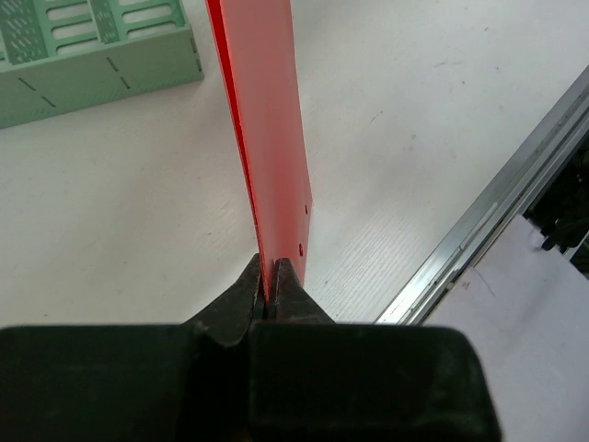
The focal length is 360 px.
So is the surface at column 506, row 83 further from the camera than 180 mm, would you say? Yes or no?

yes

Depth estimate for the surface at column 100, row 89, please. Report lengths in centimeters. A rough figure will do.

38 cm

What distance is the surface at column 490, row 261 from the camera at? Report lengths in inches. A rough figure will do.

17 in

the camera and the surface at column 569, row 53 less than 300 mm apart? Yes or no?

no

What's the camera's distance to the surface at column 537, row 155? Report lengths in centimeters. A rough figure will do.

45 cm

